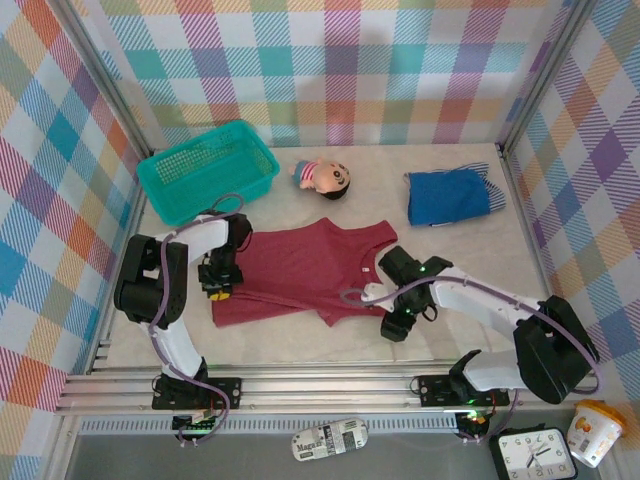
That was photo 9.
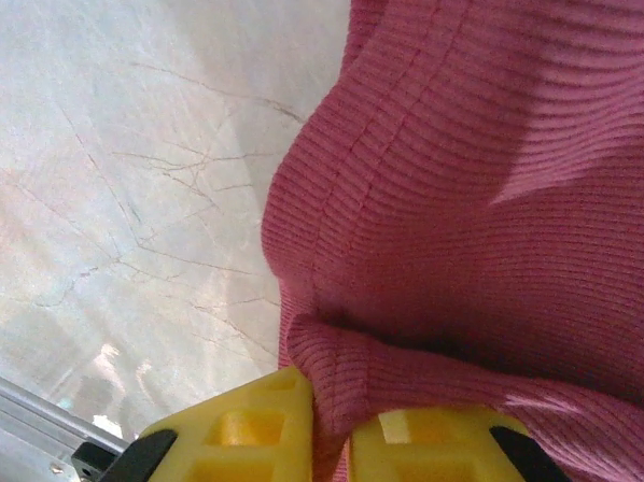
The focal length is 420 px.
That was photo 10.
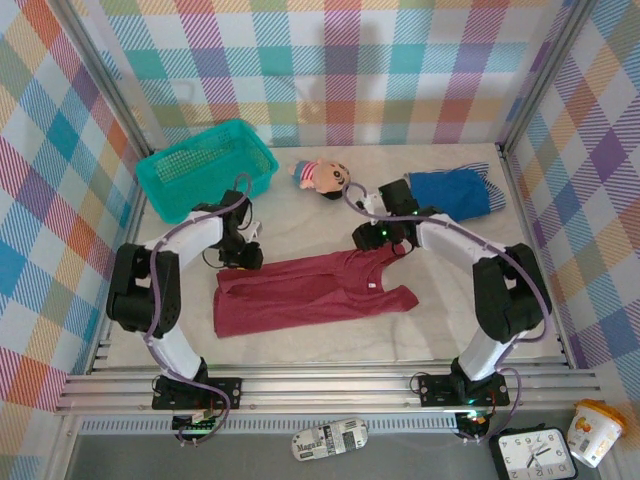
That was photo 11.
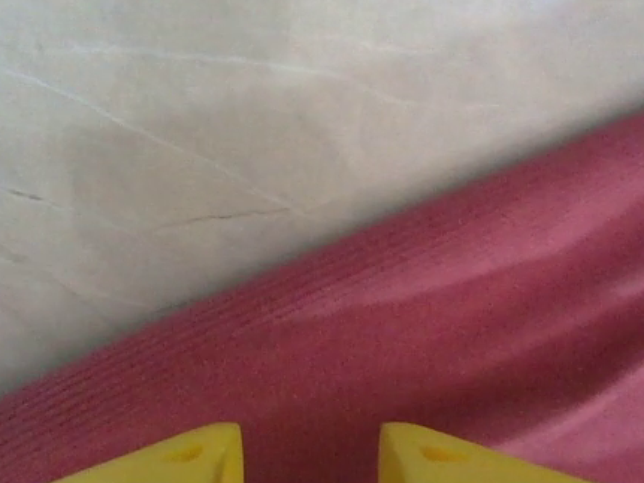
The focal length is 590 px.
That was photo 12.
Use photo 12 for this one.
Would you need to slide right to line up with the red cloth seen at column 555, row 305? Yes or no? Yes.
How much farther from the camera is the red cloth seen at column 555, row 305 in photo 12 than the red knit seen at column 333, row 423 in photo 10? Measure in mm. 59 mm.
